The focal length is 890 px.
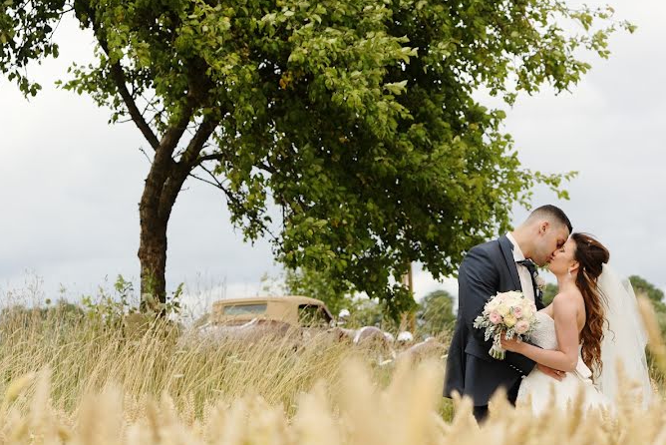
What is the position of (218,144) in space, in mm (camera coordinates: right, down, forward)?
(-2091, -1434, 16229)

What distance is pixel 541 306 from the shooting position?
7.40m

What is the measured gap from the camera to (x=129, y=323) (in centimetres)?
1103

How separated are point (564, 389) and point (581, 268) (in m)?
1.03

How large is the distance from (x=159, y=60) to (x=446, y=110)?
5.06m

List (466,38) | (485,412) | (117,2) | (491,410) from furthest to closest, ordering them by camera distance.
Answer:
(466,38), (117,2), (485,412), (491,410)

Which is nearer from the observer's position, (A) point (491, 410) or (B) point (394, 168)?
(A) point (491, 410)

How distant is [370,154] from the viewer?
13.9 metres

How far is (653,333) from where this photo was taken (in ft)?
3.45

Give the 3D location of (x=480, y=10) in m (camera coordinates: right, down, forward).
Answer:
(2.51, -3.62, 15.14)

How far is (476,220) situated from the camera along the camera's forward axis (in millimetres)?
14870

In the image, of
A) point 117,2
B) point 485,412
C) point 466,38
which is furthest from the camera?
point 466,38

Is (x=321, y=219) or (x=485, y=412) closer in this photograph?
(x=485, y=412)

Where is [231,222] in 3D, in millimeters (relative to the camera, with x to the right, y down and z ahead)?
(-1940, -10, 17021)

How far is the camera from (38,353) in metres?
9.58

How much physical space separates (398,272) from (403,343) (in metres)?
1.31

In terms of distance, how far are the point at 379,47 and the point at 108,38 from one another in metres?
3.79

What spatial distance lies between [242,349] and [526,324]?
546 centimetres

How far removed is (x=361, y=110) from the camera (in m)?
11.8

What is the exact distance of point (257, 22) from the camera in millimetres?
12326

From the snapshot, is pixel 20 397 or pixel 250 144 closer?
pixel 20 397

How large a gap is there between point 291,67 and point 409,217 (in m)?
3.37

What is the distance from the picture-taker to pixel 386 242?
50.9 ft
